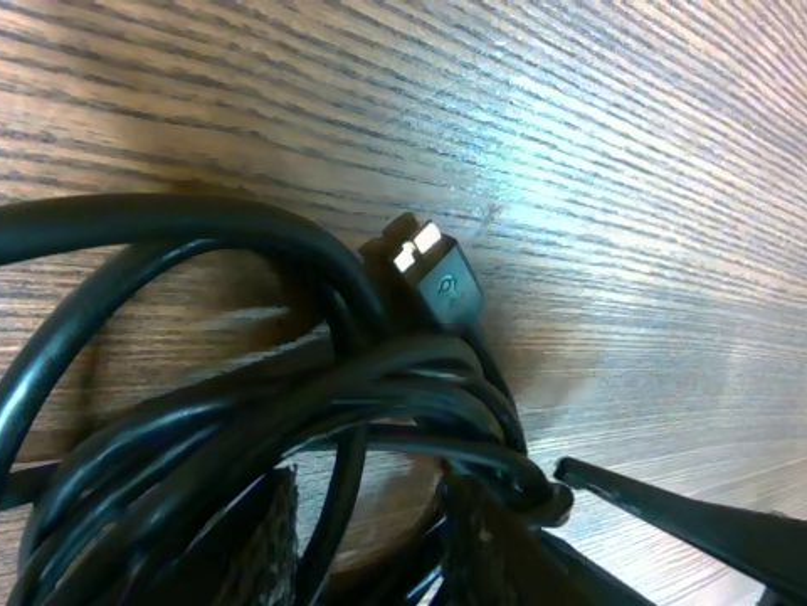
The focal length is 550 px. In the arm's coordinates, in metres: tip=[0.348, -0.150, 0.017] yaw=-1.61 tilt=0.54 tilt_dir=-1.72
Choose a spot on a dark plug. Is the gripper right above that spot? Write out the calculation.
Dark plug: pixel (431, 278)
Going straight down, the gripper lands at: (334, 441)
Gap right in the image ≈ 0.025 m
Gap up in the image ≈ 0.027 m
Image right, in the arm's axes = (cos(yaw), sin(yaw)) = (cos(-1.61), sin(-1.61)) = (-0.039, -0.999)
Image up, in the arm's axes = (-sin(yaw), cos(yaw)) = (0.999, -0.039)
Move = gap right × image right + gap up × image up = 0.025 × (-0.039, -0.999) + 0.027 × (0.999, -0.039) = (0.026, -0.026) m
New position = tip + move = (0.348, -0.150) + (0.026, -0.026) = (0.374, -0.176) m
Length of the move = √(0.026² + (-0.026)²) = 0.037 m
Lined up (within 0.02 m)? 0.037 ≥ 0.02, so no
